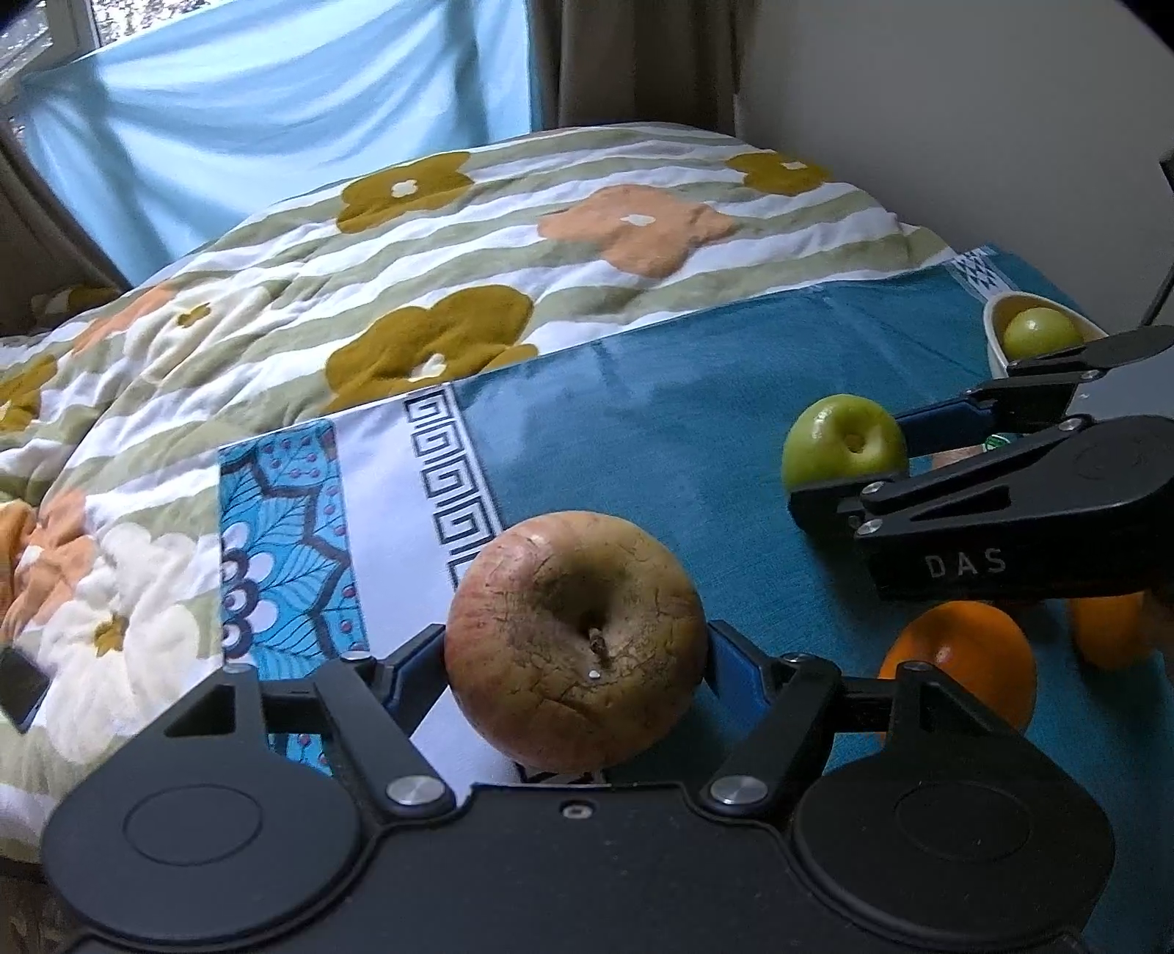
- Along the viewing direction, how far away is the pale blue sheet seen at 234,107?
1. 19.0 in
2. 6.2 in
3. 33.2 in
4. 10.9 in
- 3
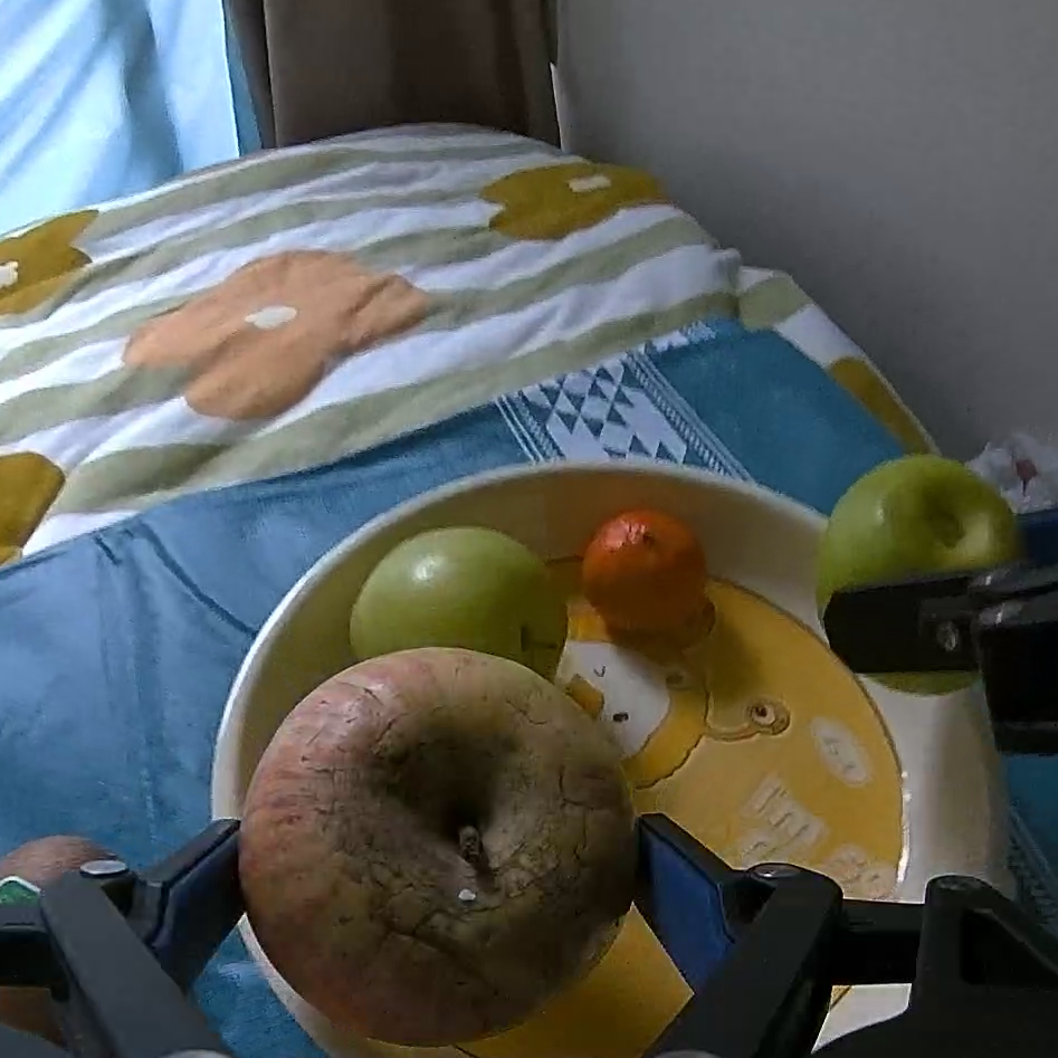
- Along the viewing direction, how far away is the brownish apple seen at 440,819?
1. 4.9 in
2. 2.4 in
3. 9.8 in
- 1
